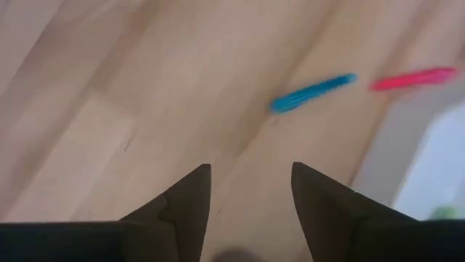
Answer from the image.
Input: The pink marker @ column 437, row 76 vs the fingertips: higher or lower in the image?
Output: higher
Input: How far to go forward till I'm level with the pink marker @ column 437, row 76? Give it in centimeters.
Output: 14.9 cm
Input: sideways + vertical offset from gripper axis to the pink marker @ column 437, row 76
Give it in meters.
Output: 0.202 m right; 0.026 m up
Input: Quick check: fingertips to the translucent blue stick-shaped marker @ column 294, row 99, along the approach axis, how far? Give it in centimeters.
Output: 11.6 cm
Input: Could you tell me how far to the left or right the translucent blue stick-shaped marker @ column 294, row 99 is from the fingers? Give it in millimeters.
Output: 48 mm right
